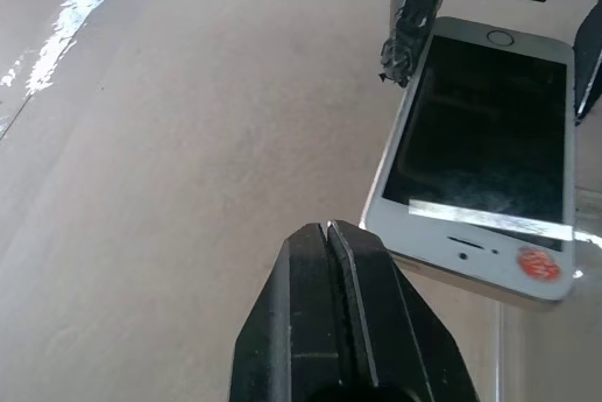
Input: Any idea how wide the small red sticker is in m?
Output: roughly 0.011 metres
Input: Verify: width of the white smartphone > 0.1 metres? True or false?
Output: false
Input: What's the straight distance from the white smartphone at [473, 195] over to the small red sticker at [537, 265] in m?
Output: roughly 0.027 metres
